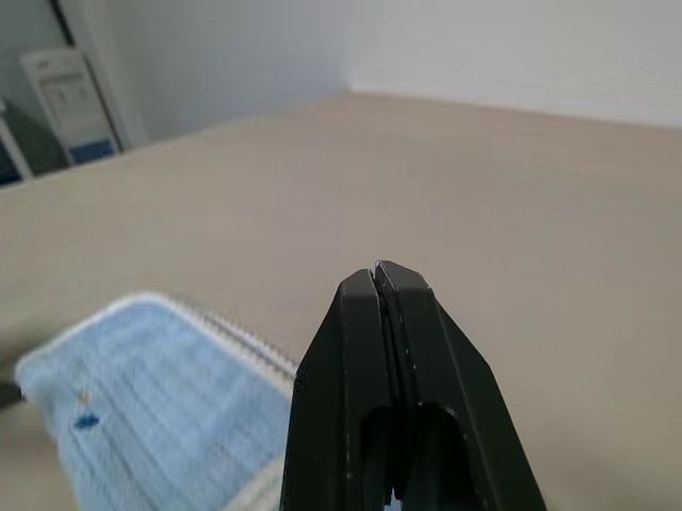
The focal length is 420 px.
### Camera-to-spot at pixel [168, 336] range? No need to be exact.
about 27 centimeters

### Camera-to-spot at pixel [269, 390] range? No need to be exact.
about 22 centimeters

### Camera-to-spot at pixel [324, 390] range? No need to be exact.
about 6 centimeters

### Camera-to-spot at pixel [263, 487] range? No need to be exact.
about 18 centimeters

